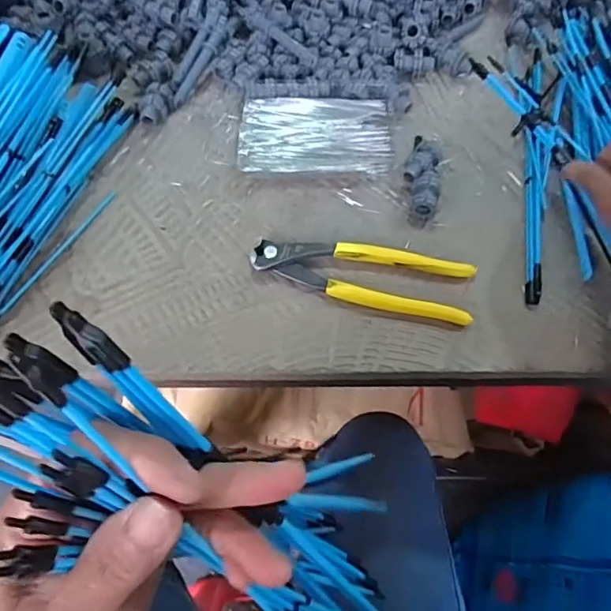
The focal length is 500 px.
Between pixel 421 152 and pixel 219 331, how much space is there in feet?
0.731

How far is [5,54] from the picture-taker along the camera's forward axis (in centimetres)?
36.0

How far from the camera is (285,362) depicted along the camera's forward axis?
355 mm

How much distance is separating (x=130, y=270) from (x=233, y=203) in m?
0.099

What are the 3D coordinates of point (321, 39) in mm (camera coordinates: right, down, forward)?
(15, -253, 479)

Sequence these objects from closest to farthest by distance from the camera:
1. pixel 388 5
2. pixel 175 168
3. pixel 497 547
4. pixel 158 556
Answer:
pixel 158 556, pixel 175 168, pixel 388 5, pixel 497 547

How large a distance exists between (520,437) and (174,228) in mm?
768

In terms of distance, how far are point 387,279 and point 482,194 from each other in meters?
0.120

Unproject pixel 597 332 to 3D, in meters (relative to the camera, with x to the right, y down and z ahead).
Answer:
(0.211, 0.020, 0.365)

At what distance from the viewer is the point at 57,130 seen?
1.317ft

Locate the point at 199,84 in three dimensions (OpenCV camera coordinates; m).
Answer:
(-0.099, -0.206, 0.471)

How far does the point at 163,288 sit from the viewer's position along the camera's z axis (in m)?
0.382

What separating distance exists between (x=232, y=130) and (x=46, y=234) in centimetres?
17.6

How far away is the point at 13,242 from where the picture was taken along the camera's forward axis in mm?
372

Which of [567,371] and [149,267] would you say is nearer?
[567,371]

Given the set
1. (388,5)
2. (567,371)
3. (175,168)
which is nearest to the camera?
(567,371)

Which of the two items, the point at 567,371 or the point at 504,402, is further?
the point at 504,402

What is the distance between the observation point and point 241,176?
426 millimetres

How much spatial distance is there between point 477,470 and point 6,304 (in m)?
0.857

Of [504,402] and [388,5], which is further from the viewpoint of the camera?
[504,402]

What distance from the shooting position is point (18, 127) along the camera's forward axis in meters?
0.368

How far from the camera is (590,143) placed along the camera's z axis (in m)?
0.423

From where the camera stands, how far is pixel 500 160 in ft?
1.442
